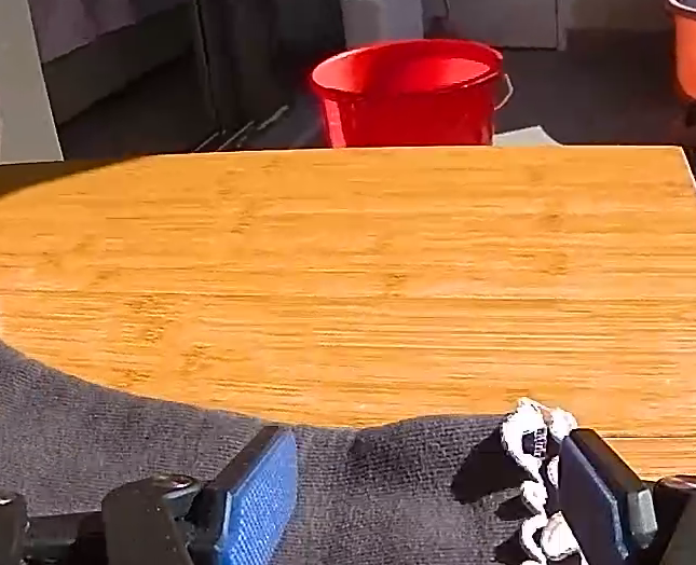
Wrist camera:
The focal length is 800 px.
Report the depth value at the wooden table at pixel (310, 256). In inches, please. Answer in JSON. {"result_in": 16.4}
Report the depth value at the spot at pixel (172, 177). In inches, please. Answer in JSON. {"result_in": 20.9}
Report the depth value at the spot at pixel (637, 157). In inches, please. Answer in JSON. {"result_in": 18.7}
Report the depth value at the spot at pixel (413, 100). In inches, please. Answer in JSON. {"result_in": 50.5}
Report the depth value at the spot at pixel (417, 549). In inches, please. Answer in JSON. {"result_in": 8.6}
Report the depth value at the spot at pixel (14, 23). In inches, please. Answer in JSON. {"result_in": 41.5}
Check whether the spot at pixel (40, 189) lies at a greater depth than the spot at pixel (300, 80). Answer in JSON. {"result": false}
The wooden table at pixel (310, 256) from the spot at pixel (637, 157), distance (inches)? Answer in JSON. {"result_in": 8.5}
